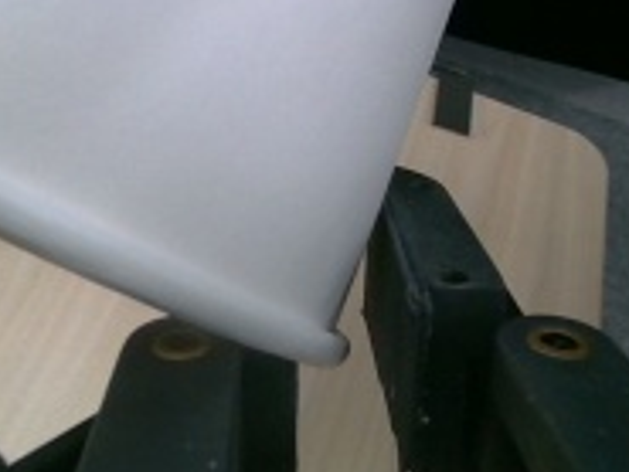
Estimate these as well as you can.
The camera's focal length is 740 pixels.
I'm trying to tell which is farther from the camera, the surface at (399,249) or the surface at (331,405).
The surface at (331,405) sits farther back.
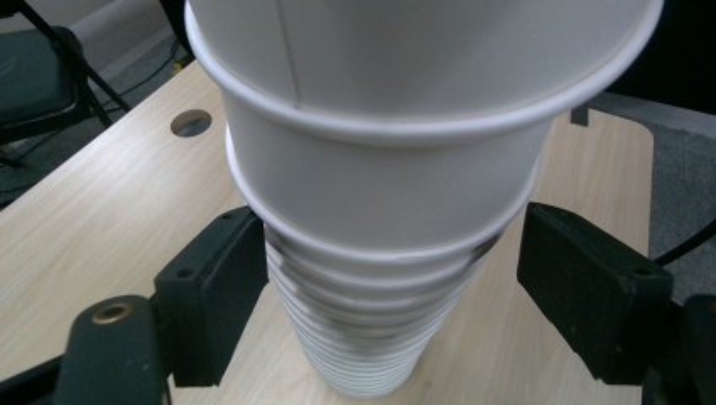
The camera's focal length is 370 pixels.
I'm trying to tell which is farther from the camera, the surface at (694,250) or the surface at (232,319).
The surface at (694,250) sits farther back.
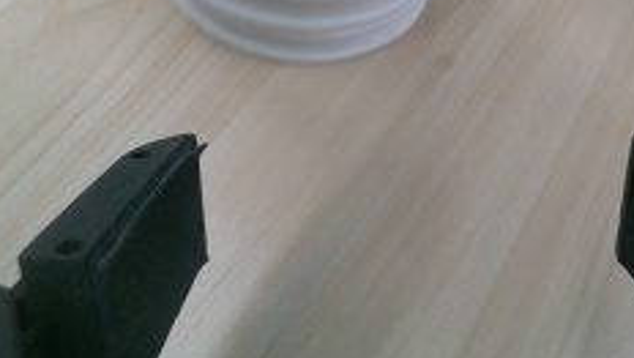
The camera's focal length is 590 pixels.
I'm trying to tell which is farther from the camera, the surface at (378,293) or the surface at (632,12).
The surface at (632,12) sits farther back.
